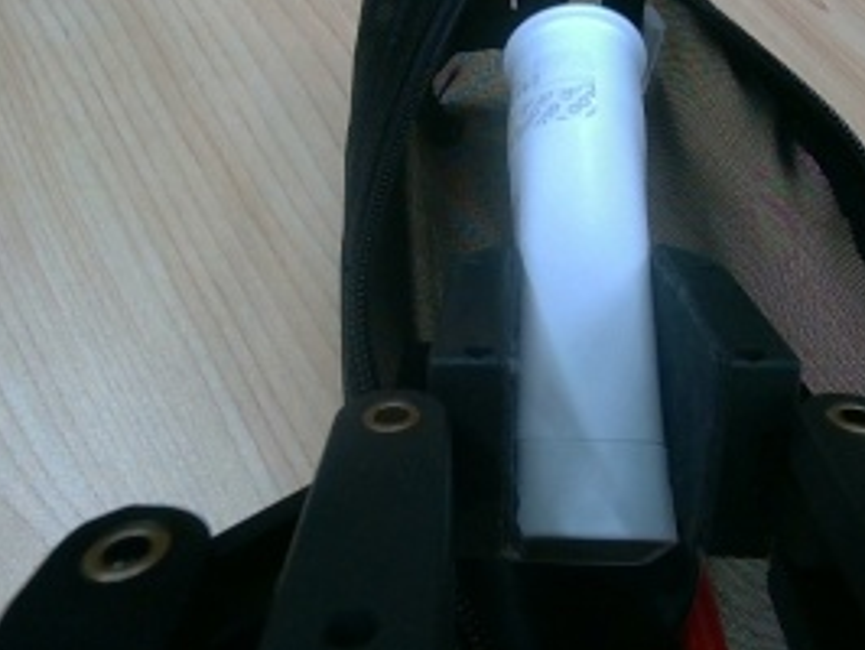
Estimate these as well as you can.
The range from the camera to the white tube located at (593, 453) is 9.0 cm.
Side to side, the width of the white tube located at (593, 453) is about 1.8 cm.
